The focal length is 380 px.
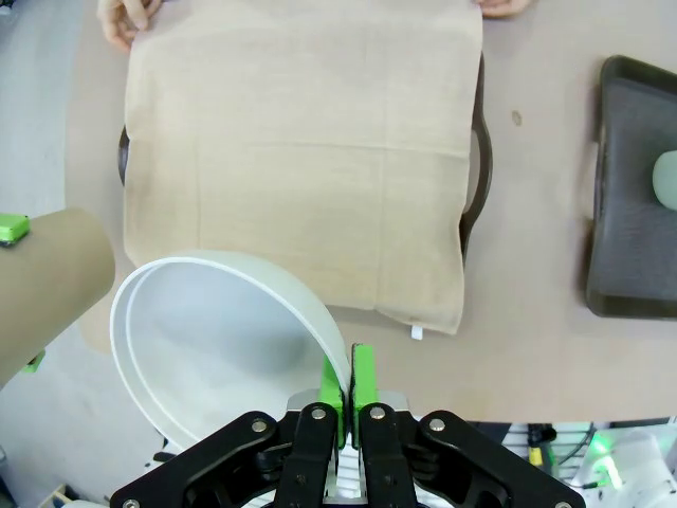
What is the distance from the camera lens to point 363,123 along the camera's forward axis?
14.78 inches

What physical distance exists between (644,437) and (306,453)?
0.792m

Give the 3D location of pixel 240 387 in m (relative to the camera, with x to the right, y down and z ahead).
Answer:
(-0.048, 0.062, 0.177)

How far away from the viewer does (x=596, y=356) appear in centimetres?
38.8

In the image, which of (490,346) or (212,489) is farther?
(490,346)

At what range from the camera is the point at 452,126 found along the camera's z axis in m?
0.355

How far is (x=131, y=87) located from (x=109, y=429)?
205.1cm

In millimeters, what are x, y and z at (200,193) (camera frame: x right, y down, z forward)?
(-162, -79, 424)

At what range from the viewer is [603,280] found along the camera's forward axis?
36.4cm

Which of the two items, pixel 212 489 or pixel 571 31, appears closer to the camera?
pixel 212 489

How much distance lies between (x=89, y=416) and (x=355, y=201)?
7.271 feet

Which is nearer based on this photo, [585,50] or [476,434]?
[476,434]

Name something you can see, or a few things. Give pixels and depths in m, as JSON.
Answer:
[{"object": "white bowl", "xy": [213, 339], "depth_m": 0.170}, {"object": "dark tray", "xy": [483, 170], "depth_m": 0.342}]

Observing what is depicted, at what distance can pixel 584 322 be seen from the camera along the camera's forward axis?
38.3 centimetres

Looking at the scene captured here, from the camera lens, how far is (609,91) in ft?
1.043

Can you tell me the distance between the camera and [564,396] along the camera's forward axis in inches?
15.97

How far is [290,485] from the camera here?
0.078m

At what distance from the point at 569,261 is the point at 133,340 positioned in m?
0.412
